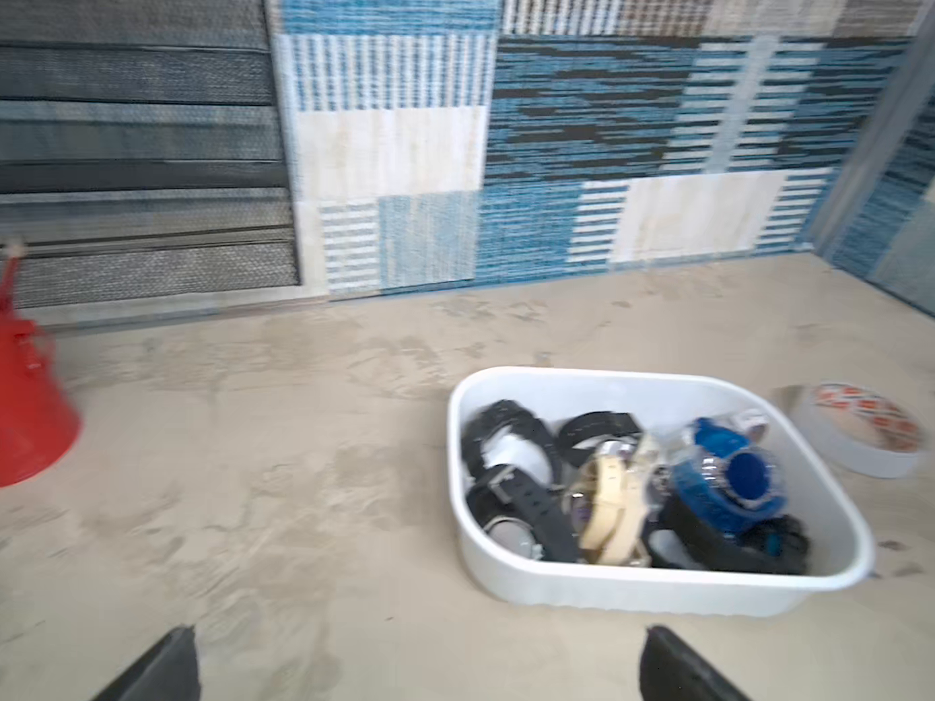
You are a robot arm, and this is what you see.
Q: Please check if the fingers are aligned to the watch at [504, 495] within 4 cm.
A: No.
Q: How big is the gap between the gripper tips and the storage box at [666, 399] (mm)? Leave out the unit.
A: 341
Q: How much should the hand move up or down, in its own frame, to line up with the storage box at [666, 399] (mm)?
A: down by 86
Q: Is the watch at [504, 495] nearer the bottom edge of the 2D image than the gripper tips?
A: No.
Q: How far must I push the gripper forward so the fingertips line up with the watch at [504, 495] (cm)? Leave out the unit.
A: 14.9
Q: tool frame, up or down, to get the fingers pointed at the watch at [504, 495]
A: down
